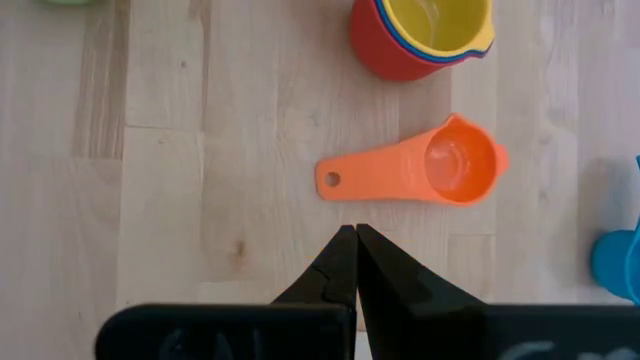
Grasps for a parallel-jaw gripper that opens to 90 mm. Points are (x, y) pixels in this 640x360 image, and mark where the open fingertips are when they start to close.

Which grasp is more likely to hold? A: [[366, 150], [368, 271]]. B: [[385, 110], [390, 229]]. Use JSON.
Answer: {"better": "B", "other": "off_balance"}

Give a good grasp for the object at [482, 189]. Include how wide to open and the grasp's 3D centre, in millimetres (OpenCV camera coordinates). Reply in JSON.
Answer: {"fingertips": [[412, 110], [441, 223]], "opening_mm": 89, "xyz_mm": [79, -10, 244]}

